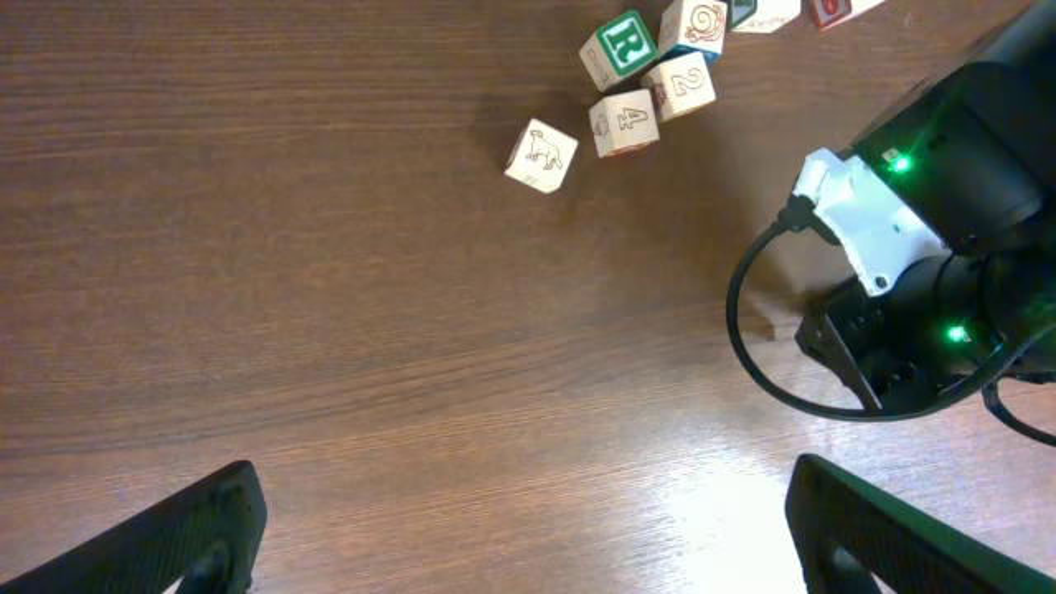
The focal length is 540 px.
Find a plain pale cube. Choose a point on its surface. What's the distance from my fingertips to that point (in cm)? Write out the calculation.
Where the fingertips would meet: at (524, 487), depth ≈ 9.5 cm
Plain pale cube: at (545, 149), depth ≈ 30.3 cm
Forward = object depth - fingertip depth = 30.3 - 9.5 = 20.8 cm
Right of the fingertips ≈ 1.0 cm
Down from the fingertips ≈ -11.8 cm
Total distance = √(forward² + right² + down²) = √(20.8² + 1.0² + (-11.8)²) = 23.9 cm
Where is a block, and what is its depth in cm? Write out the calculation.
Position in the image: (617, 51)
Edge pixels: (585, 68), (647, 33)
Size in pixels = √((647 - 585)² + (68 - 33)²) = 71 px
True size ≈ 4.1 cm
Distance = focal length × true size / size in pixels = 540 × 4.1 / 71 = 31.2 cm
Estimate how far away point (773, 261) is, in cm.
37.2
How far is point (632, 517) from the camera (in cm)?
36.2
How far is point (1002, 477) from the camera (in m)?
0.42
